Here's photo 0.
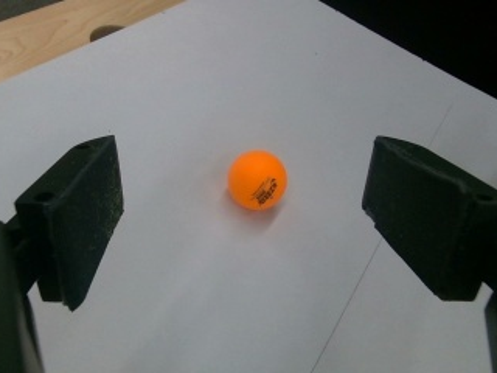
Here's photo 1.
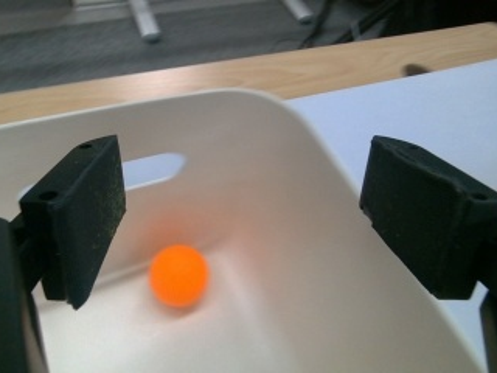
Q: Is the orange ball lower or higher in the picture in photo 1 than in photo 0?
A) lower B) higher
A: A
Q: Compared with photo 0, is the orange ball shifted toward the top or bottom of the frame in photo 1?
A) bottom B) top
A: A
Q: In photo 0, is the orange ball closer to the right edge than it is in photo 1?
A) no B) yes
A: B
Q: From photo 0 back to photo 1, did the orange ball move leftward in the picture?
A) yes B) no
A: A
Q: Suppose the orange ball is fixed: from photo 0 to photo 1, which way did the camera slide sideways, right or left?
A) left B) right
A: B
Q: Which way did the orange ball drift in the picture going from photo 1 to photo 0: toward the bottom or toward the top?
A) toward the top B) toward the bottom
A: A
